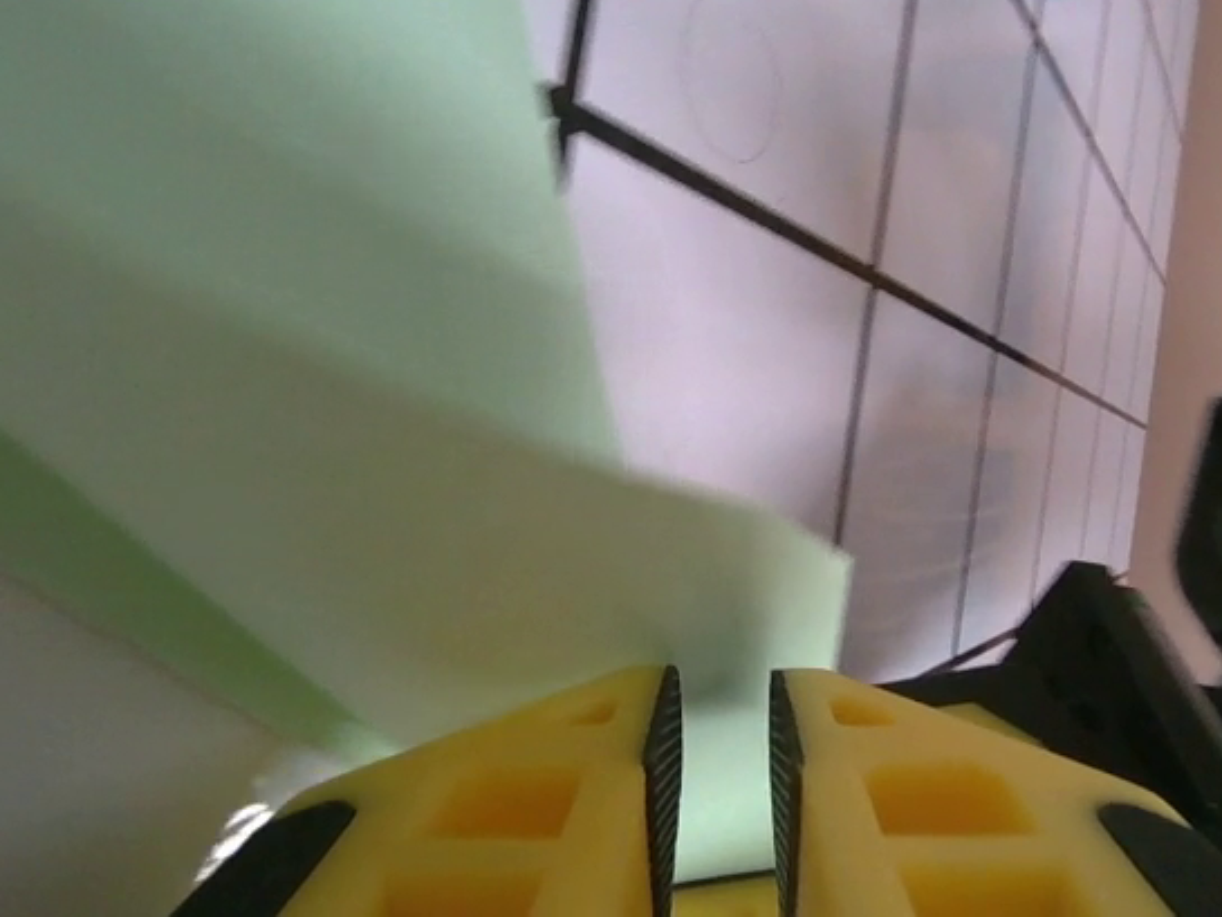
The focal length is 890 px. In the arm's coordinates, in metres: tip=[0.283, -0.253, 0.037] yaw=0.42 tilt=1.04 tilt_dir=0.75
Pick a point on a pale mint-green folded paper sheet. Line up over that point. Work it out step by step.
Pale mint-green folded paper sheet: at (339, 290)
Going straight down, the gripper lands at: (588, 661)
Error right in the image ≈ -0.021 m
Error up in the image ≈ 0.044 m
Image right, in the arm's axes = (cos(yaw), sin(yaw)) = (cos(0.42), sin(0.42)) = (0.913, 0.408)
Image up, in the arm's axes = (-sin(yaw), cos(yaw)) = (-0.408, 0.913)
Move = error right × image right + error up × image up = -0.021 × (0.913, 0.408) + 0.044 × (-0.408, 0.913) = (-0.037, 0.032) m
New position = tip + move = (0.283, -0.253) + (-0.037, 0.032) = (0.246, -0.221) m
Length of the move = √((-0.037)² + 0.032²) = 0.049 m
Lined up already (within 0.02 m)? 0.049 ≥ 0.02, so no
